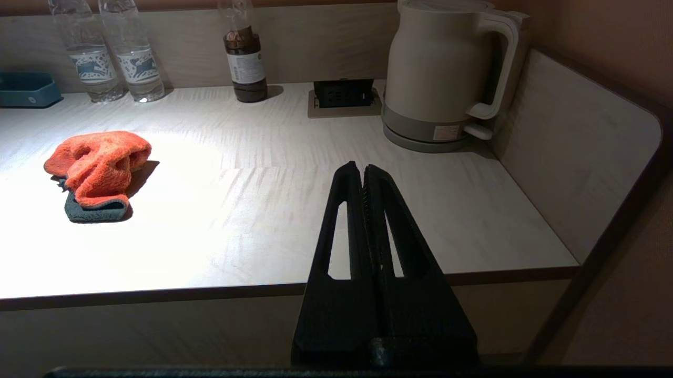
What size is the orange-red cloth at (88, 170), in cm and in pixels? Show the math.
Real span: about 12.2 cm
Edges: (50, 173), (141, 166)
Span in pixels = sqrt((141 - 50)^2 + (173 - 166)^2) = 91 px
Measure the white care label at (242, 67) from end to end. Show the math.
Real span: about 5.9 cm
Edges: (230, 70), (262, 64)
Span in pixels = sqrt((262 - 230)^2 + (70 - 64)^2) = 33 px
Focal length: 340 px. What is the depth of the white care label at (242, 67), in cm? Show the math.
Depth = focal length * real span / span in pixels = 340 * 5.9 / 33 = 60.8 cm
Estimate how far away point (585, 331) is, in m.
0.35
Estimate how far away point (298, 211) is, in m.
0.41
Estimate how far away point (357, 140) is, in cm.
53.3
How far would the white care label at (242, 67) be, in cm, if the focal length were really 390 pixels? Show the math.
Depth = focal length * real span / span in pixels = 390 * 5.9 / 33 = 69.7 cm
